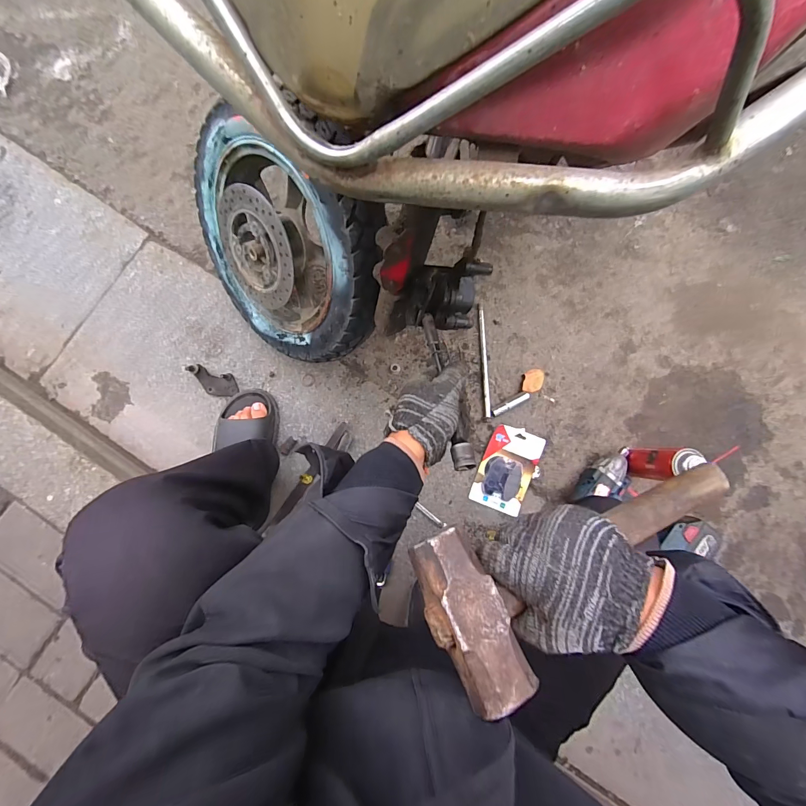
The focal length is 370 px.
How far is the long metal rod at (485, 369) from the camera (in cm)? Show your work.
Edges: (478, 306), (489, 420)
True size across the view ≈ 23.9 cm
Apparent size = sqrt((489 - 478)^2 + (420 - 306)^2) = 115 px
Depth = focal length * true size / apparent size = 370 * 23.9 / 115 = 76.9 cm
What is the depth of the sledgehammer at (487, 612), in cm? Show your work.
Edges: (434, 640), (728, 482)
True size across the view ≈ 28.2 cm
Apparent size = sqrt((728 - 434)^2 + (640 - 482)^2) = 334 px
Depth = focal length * true size / apparent size = 370 * 28.2 / 334 = 31.2 cm
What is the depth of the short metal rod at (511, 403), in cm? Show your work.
Edges: (491, 417), (530, 393)
True size across the view ≈ 9.2 cm
Apparent size = sqrt((530 - 491)^2 + (417 - 393)^2) = 46 px
Depth = focal length * true size / apparent size = 370 * 9.2 / 46 = 74.0 cm
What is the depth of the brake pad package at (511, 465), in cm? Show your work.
Edges: (524, 429), (492, 509)
True size across the view ≈ 17.4 cm
Apparent size = sqrt((524 - 492)^2 + (509 - 429)^2) = 86 px
Depth = focal length * true size / apparent size = 370 * 17.4 / 86 = 74.9 cm
